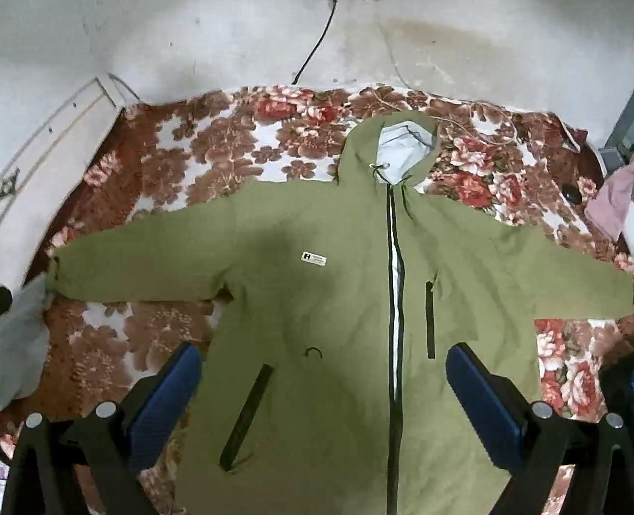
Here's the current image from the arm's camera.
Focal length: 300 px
green jacket pixel ... (326, 299)
pixel of the hood ... (390, 146)
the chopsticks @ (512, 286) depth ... not in view
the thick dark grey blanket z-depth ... not in frame
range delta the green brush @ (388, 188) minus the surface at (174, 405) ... can't see any green brush
